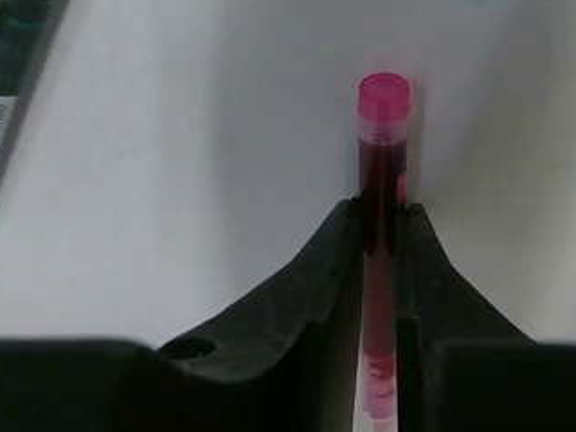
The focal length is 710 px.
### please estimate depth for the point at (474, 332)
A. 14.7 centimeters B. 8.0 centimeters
B

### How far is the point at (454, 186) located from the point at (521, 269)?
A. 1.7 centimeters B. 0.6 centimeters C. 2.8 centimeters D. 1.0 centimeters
C

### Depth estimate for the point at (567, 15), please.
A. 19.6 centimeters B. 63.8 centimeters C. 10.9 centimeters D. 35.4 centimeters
C

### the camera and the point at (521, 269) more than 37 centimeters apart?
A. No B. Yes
A

